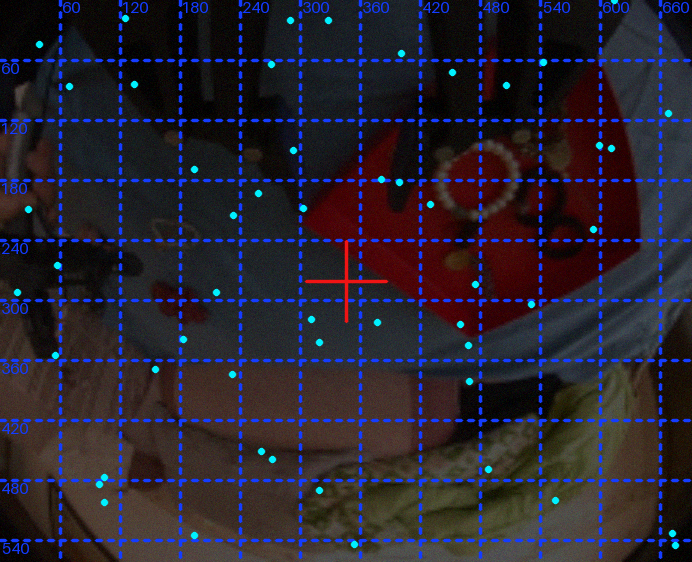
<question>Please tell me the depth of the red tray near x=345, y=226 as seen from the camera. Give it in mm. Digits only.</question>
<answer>218</answer>
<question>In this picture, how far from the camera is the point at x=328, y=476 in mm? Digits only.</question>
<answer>436</answer>
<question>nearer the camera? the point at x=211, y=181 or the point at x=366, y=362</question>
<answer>point at x=211, y=181</answer>
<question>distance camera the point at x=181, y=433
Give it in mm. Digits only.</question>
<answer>531</answer>
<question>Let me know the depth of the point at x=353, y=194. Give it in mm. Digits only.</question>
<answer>204</answer>
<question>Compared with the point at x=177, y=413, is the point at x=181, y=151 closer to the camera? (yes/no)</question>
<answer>yes</answer>
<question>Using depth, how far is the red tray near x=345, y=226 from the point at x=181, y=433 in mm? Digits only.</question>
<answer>740</answer>
